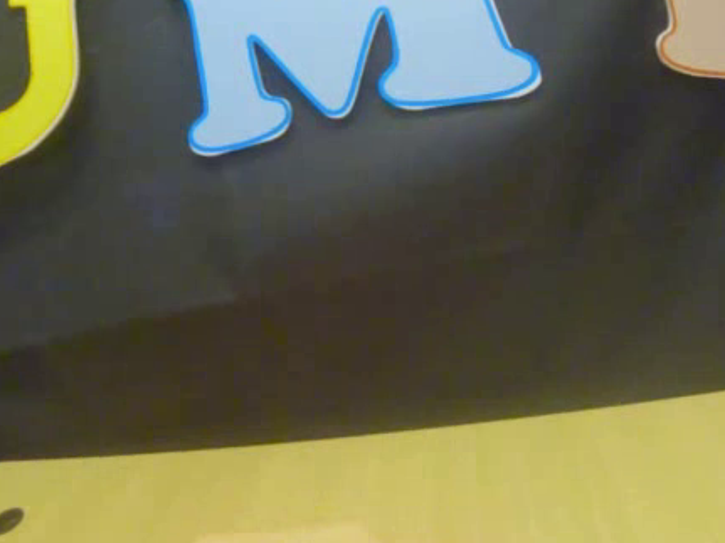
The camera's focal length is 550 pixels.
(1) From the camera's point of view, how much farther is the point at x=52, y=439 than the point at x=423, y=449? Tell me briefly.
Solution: Estimated 121 mm.
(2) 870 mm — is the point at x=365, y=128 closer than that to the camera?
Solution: yes
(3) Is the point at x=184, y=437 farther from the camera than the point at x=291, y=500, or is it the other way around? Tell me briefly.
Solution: The more distant is the point at x=184, y=437.
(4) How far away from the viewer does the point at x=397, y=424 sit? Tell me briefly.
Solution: 554 mm or so.
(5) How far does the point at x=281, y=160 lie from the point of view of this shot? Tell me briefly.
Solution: I'd estimate 508 mm.
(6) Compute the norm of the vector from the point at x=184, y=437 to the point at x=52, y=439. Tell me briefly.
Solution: roughly 218 mm
